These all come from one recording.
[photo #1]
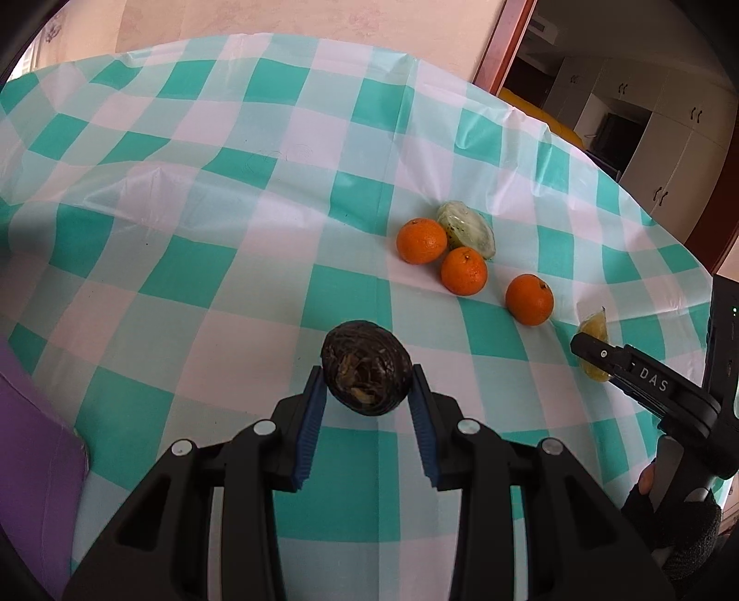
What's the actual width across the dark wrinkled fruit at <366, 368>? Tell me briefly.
Around 4.2 centimetres across.
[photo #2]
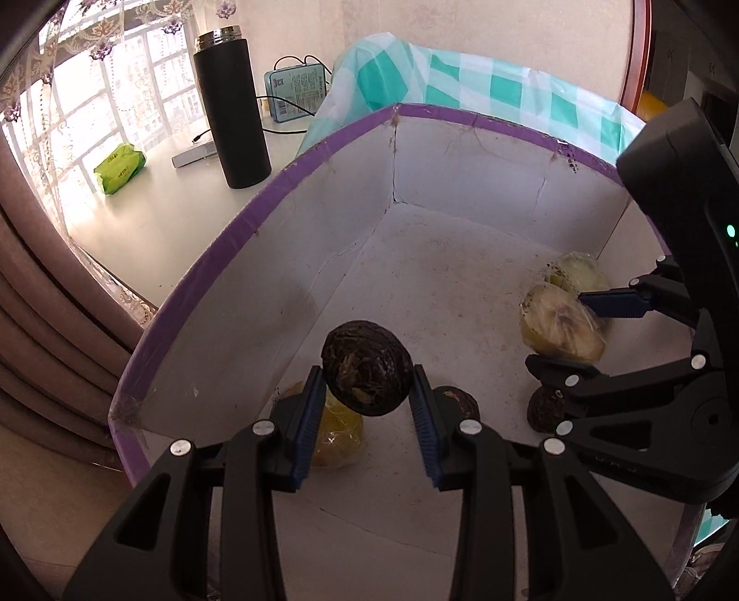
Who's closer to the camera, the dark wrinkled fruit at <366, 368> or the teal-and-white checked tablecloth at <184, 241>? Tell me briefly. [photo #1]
The dark wrinkled fruit is nearer.
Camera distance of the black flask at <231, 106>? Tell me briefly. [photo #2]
The camera is 24.2 centimetres from the black flask at <231, 106>.
